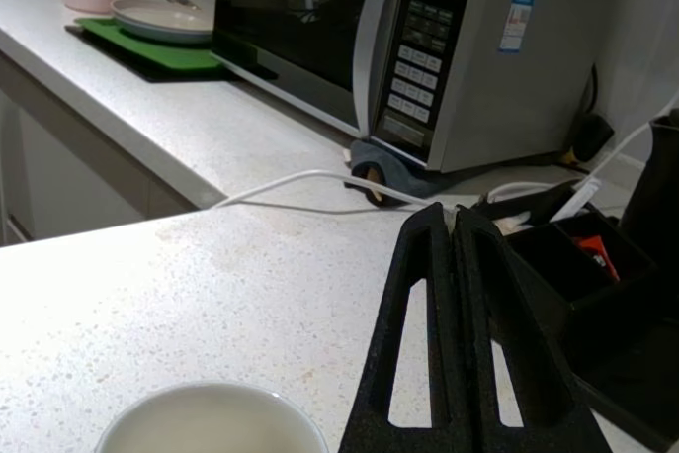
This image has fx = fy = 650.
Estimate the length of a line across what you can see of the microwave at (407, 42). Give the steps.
Physical size ≈ 55.7 cm
Endpoints: (216, 1), (586, 82)
Size in the image = sqrt((586 - 216)^2 + (82 - 1)^2) = 379 px
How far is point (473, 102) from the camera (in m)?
0.766
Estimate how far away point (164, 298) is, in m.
0.498
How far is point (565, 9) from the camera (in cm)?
82.5
